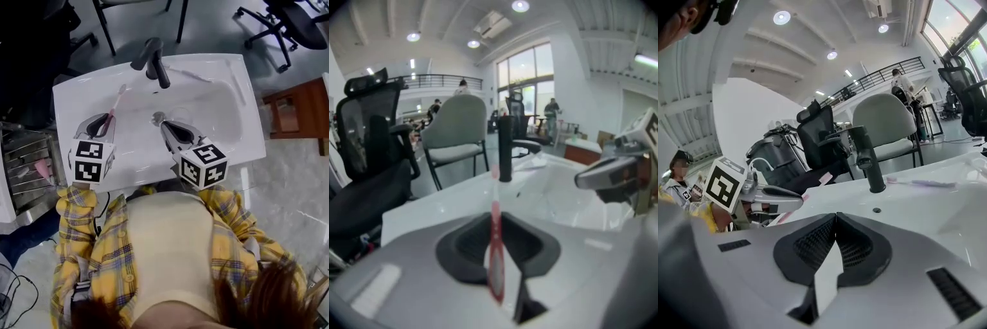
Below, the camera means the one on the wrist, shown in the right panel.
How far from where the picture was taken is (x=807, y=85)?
449.3 centimetres

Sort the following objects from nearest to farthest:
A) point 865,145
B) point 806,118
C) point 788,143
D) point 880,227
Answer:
1. point 880,227
2. point 865,145
3. point 806,118
4. point 788,143

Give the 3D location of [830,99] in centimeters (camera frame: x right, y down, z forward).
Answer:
(37.6, -369.6, 493.5)

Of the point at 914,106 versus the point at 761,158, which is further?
the point at 914,106

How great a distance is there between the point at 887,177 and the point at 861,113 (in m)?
0.39

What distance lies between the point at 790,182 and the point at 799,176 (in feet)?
0.39

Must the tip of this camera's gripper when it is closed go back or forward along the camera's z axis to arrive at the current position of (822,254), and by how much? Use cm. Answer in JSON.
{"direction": "back", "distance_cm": 3.1}

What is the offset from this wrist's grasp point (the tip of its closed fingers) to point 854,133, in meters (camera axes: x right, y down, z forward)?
(0.066, -0.125, 0.106)

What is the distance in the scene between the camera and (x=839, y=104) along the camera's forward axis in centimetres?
455.1

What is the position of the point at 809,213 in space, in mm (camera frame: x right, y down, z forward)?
(-46, 160, 303)

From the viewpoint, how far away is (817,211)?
0.29 meters

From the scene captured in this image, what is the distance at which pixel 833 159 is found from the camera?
3.310ft

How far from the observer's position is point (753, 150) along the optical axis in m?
1.05

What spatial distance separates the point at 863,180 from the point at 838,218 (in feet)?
0.80

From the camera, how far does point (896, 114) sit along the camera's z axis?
1.273 feet

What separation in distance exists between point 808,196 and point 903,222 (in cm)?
35.9

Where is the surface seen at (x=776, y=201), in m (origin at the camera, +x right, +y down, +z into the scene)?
(-0.090, 0.071, 0.177)

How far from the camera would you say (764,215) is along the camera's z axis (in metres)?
0.18

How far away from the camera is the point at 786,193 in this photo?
0.23m

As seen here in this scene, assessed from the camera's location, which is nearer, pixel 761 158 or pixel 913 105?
pixel 761 158

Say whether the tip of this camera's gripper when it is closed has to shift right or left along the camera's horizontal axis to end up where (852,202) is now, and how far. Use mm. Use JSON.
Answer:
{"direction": "right", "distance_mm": 73}

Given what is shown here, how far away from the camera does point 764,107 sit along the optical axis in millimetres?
2442

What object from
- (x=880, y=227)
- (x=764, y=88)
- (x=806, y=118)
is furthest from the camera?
(x=764, y=88)

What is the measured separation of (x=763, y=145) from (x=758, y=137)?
4.759 feet

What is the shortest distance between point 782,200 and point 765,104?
3417 millimetres

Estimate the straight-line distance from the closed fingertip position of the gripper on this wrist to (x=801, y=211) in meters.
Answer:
0.27

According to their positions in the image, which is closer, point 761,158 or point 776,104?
point 761,158
